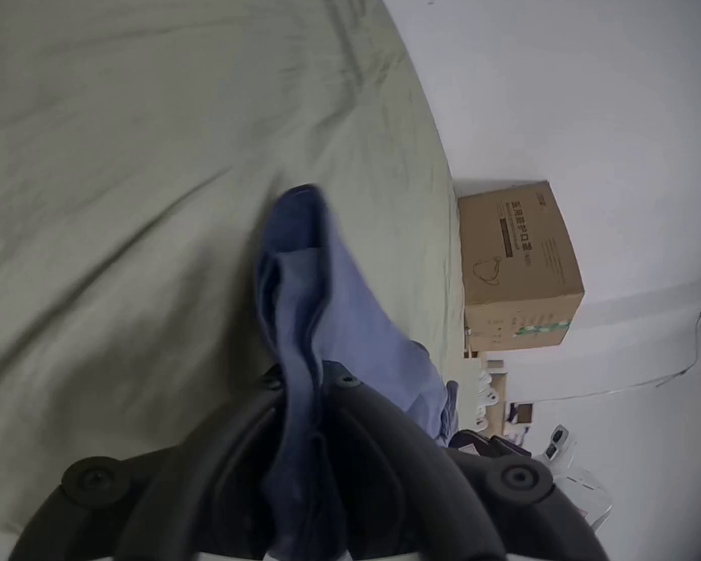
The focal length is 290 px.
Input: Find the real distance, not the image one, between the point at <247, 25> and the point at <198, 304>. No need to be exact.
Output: 18 cm
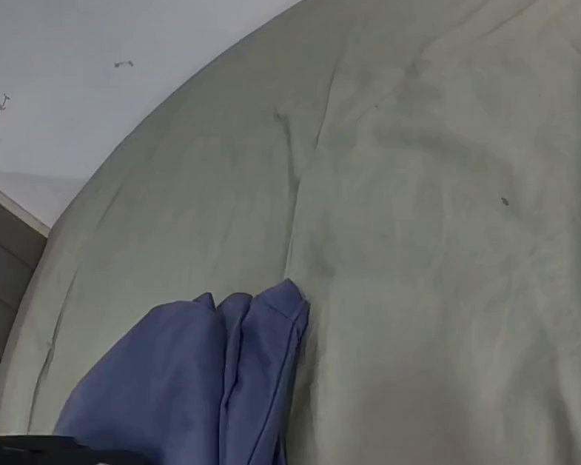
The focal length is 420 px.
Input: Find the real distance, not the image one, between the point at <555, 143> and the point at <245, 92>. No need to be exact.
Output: 50 cm
